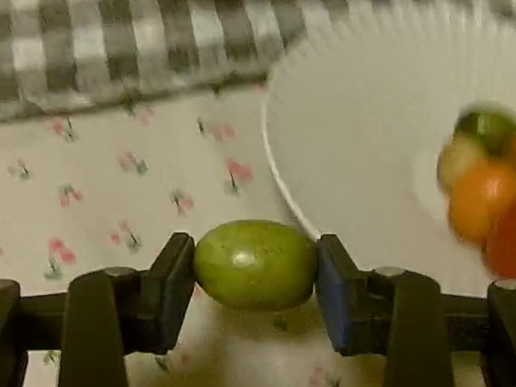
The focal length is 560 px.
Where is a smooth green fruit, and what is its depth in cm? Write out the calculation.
Location: (255, 264)
Edge pixels: (252, 311), (258, 219)
Apparent size = √((258 - 252)² + (311 - 219)²) = 92 px
Actual size ≈ 2.5 cm
Depth = focal length · actual size / apparent size = 560 · 2.5 / 92 = 15.2 cm
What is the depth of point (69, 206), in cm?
22.6
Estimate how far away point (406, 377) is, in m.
0.066
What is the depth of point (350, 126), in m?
0.251
